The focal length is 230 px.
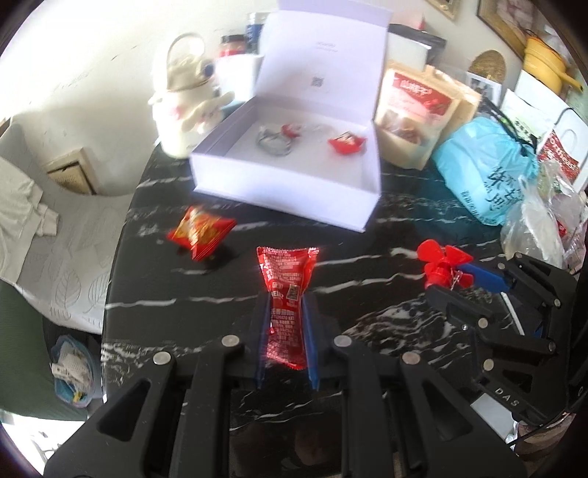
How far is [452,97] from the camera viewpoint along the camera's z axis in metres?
0.243

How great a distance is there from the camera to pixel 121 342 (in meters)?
0.159

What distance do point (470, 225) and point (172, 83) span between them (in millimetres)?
504

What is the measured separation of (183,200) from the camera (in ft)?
0.885

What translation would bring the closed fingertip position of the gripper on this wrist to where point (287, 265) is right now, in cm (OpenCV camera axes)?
(0.1, -1.8, 0.0)

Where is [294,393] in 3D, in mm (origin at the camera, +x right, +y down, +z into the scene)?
(7, 132, 156)

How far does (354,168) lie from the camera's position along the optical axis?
1.090 ft

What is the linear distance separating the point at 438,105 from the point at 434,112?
0.015 metres

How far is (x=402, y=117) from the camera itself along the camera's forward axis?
304mm

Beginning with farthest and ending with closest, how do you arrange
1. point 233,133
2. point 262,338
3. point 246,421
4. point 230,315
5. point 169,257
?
point 233,133, point 169,257, point 230,315, point 246,421, point 262,338

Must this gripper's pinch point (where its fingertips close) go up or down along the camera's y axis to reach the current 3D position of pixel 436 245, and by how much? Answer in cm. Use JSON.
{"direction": "up", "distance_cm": 2.8}

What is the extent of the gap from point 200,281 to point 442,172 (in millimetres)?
456

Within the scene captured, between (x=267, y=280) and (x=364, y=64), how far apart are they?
0.415 m

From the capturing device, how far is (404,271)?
0.235 meters

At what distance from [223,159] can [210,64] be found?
149mm

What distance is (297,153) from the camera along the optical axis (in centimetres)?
34.2

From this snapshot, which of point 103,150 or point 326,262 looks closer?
point 326,262

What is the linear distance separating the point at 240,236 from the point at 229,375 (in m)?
0.189

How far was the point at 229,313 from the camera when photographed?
194mm

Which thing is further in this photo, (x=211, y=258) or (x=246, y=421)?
(x=211, y=258)

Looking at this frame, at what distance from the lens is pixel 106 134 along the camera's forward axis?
0.515m

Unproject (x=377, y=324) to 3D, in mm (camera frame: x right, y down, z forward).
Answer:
(89, 87, 197)

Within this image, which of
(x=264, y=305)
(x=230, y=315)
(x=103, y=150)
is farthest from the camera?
(x=103, y=150)

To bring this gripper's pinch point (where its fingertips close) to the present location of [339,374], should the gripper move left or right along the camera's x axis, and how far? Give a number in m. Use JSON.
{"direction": "right", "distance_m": 0.018}

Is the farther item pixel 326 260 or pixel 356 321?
pixel 326 260

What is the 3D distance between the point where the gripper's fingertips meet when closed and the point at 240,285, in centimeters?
9.3

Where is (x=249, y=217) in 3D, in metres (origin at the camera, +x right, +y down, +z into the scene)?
(-0.043, -0.022, 0.261)
